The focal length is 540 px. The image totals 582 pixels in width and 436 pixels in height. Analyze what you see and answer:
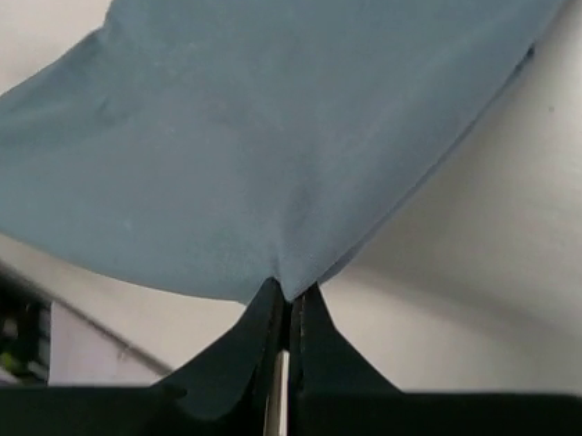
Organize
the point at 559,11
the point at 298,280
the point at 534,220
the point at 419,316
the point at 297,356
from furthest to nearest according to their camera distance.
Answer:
the point at 419,316 → the point at 534,220 → the point at 559,11 → the point at 298,280 → the point at 297,356

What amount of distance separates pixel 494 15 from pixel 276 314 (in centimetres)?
18.3

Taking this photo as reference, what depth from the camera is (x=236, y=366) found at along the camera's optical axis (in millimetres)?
84

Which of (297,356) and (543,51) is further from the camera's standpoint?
(543,51)

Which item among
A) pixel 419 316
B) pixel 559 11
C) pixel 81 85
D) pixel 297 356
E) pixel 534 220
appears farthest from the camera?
pixel 81 85

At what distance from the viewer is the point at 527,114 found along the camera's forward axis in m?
0.25

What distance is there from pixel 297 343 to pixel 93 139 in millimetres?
235

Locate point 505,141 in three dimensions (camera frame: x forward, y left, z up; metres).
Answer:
(0.253, -0.102, 0.036)

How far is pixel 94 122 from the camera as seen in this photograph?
0.990 feet

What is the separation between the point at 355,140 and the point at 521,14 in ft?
0.29

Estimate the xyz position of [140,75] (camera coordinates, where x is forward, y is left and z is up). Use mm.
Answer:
(311, 85, 80)

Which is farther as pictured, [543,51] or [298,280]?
[543,51]

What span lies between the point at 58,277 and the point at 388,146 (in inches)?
14.02

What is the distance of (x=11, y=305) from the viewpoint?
519mm

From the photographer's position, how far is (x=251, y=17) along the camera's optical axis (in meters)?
0.29

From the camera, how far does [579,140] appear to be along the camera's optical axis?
0.23 m

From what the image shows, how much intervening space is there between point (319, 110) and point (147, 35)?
126 mm

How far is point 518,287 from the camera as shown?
0.857 feet

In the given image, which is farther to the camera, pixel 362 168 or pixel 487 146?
pixel 487 146

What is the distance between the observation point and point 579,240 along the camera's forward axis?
242 mm

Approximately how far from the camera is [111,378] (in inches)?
17.91

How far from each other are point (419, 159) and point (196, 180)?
108 millimetres

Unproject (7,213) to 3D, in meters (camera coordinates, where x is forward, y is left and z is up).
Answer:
(0.270, 0.138, 0.002)
